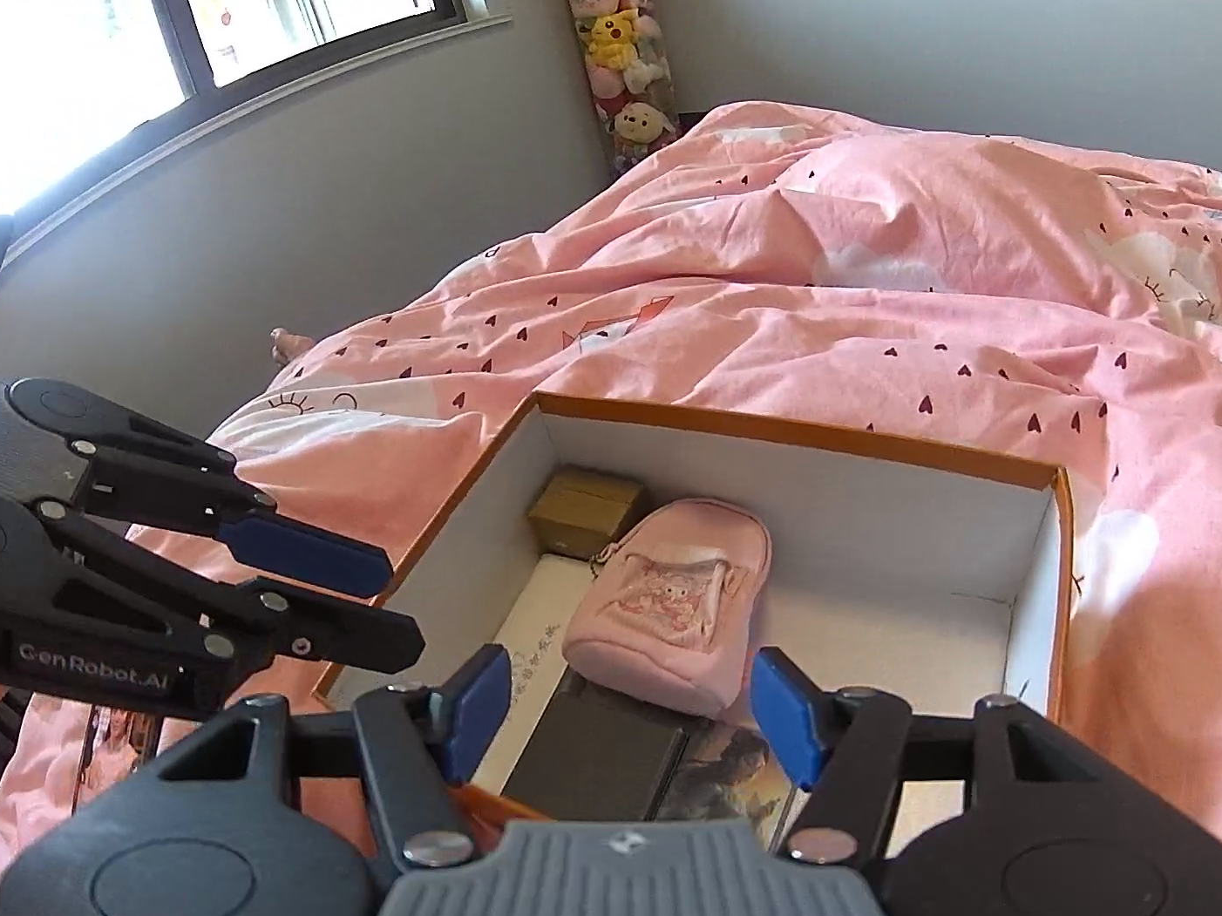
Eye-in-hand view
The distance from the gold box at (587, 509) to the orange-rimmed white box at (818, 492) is 131 mm.
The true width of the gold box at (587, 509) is 64 mm.
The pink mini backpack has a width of 86 mm.
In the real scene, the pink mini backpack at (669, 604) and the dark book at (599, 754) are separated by 83 mm, point to point.
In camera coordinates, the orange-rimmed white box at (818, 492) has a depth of 338 mm.
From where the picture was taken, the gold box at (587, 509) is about 379 mm away.
